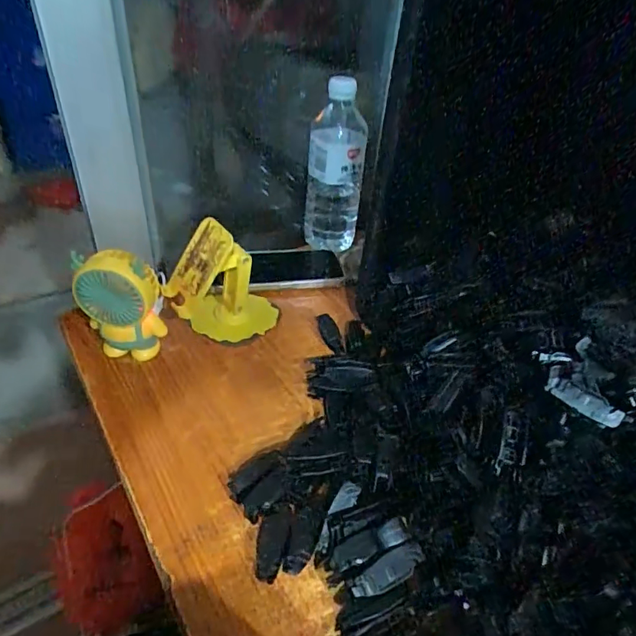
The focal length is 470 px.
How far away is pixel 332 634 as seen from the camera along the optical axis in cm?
28.3

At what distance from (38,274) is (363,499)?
5.175 feet

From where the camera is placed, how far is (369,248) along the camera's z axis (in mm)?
579

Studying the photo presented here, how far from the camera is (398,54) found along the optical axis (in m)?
0.48

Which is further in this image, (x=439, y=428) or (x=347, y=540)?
(x=439, y=428)

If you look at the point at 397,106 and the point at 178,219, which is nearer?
the point at 397,106

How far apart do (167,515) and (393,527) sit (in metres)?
0.16

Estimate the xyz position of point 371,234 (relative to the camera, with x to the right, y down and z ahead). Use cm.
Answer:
(6.8, -10.7, 59.6)

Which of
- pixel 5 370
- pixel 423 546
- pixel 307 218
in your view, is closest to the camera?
pixel 423 546

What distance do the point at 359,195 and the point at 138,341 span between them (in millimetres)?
343

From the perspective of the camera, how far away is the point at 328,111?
0.56 m

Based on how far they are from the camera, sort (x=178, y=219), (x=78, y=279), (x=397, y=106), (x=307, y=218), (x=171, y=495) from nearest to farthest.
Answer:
(x=171, y=495), (x=78, y=279), (x=397, y=106), (x=307, y=218), (x=178, y=219)

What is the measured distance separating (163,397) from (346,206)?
1.131ft

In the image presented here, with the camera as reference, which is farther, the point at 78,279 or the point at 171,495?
the point at 78,279

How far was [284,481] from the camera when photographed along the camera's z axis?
1.125 ft

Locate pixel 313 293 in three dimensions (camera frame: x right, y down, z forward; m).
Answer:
(-0.005, -0.029, 0.563)

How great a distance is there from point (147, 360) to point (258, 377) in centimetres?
10.8

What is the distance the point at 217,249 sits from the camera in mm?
433

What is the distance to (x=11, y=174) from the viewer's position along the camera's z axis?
1802 mm

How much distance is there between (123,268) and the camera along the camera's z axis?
1.267 ft

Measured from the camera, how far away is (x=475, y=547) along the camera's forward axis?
28.7cm

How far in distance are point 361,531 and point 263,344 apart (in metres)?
0.23

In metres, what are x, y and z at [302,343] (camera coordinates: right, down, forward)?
(-0.016, 0.027, 0.485)
